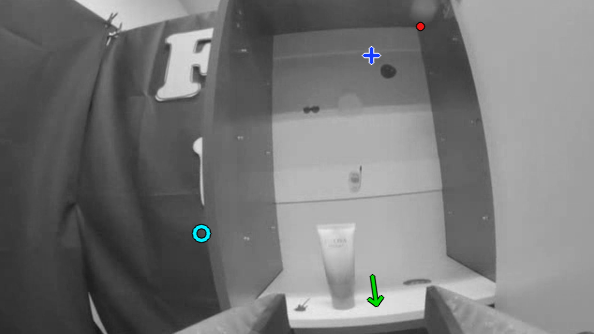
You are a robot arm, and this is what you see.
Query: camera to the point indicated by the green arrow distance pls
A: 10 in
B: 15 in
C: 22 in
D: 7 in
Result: B
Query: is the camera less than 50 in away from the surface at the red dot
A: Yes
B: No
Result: A
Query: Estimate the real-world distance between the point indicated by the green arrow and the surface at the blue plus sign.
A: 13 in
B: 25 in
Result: B
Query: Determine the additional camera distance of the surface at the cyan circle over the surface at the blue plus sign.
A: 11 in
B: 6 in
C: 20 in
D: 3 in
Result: A
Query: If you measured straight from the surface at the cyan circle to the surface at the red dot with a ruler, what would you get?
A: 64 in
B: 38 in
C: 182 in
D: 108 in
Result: B
